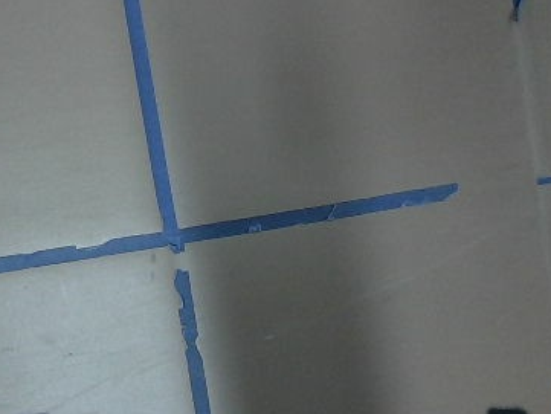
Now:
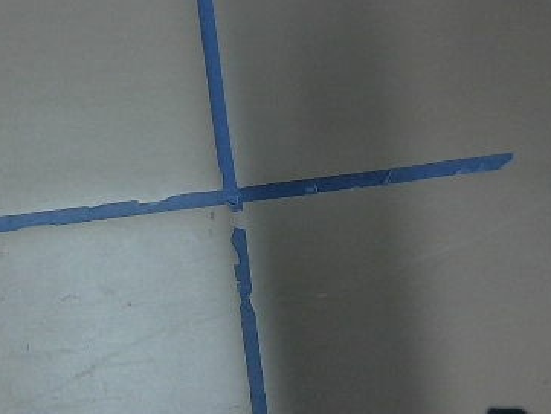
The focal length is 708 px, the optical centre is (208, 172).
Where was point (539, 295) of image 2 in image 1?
[490, 327]
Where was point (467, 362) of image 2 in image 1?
[421, 399]
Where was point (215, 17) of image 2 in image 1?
[149, 54]
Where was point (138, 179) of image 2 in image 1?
[75, 223]
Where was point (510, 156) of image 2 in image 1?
[455, 187]
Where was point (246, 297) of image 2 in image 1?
[192, 342]
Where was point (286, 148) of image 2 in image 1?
[227, 187]
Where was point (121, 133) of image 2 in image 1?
[56, 177]
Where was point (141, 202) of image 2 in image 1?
[79, 247]
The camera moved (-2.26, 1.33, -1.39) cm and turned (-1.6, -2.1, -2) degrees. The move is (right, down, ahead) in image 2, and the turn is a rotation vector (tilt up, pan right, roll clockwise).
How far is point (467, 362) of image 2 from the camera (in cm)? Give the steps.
Same point in image 1: (421, 399)
Lens distortion: small
Corrected for the turn = (421, 399) rotated by (1.6, 2.1, 2) degrees = (440, 388)
Parallax in x = 440 - 467 = -27 px
Pixels from centre = 440 - 208 = 232 px
Depth = (focal length * move right - pixels from centre * move ahead) / parallax = (708 * (-2.26) - 232 * (-1.39)) / (-27) = (-1600.08 - (-322.48)) / (-27) = -1277.6 / (-27) = 47.3 cm
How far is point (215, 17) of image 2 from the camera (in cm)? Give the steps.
Same point in image 1: (149, 54)
Lens distortion: small
Corrected for the turn = (149, 54) rotated by (1.6, 2.1, 2) degrees = (179, 32)
Parallax in x = 179 - 215 = -36 px
Pixels from centre = 179 - 208 = -29 px
Depth = (focal length * move right - pixels from centre * move ahead) / parallax = (708 * (-2.26) - (-29) * (-1.39)) / (-36) = (-1600.08 - 40.31) / (-36) = -1640.39 / (-36) = 45.6 cm
